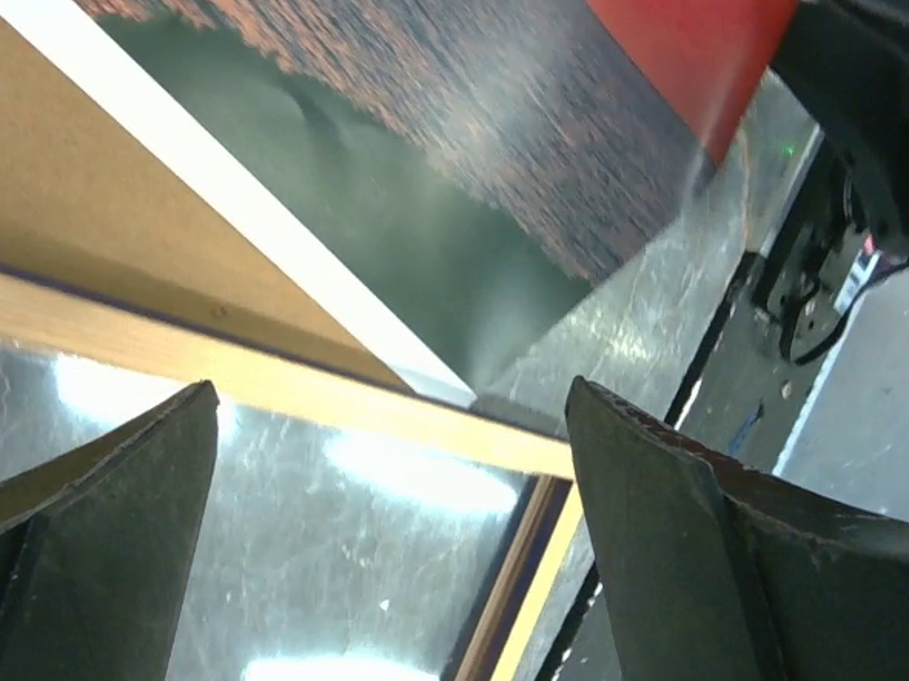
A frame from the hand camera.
What is the distance that the fingertips are from the white strip at (125, 94) in millimeters? Answer: 119
